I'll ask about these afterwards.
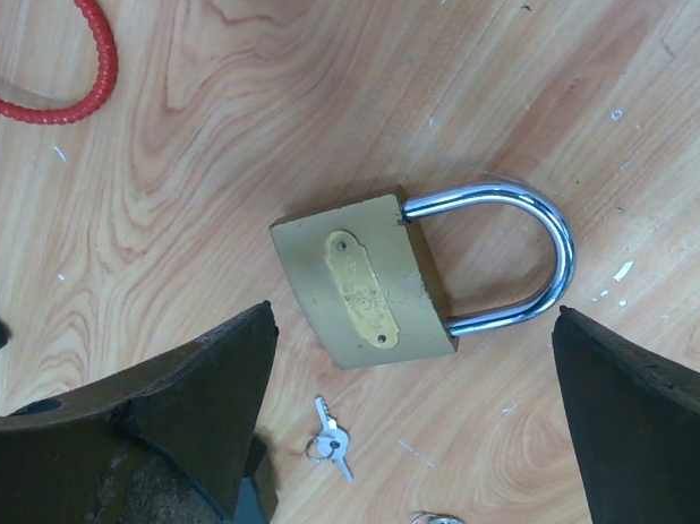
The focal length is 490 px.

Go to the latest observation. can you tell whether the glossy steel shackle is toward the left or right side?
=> right
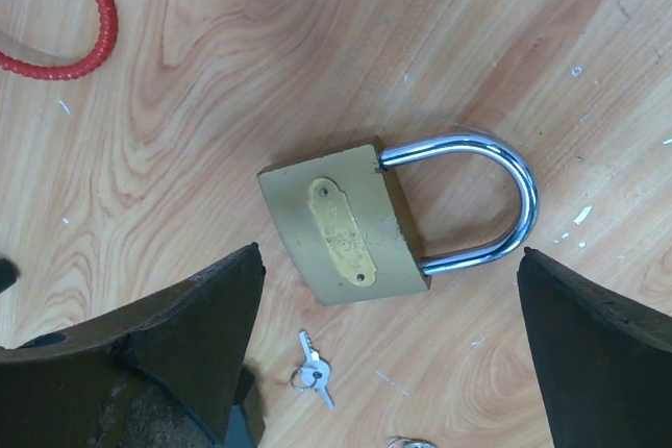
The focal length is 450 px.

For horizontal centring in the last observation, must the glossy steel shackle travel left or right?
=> left
